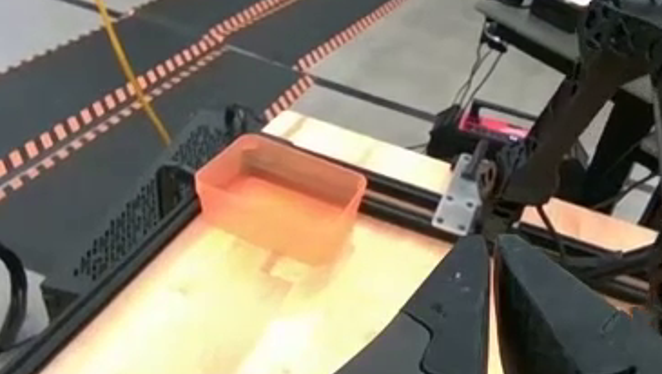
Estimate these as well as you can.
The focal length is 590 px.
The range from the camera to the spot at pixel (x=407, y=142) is 2.47 m.
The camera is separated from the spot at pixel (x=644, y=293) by 0.72 m.
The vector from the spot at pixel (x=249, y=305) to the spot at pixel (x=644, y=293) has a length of 0.50 m.
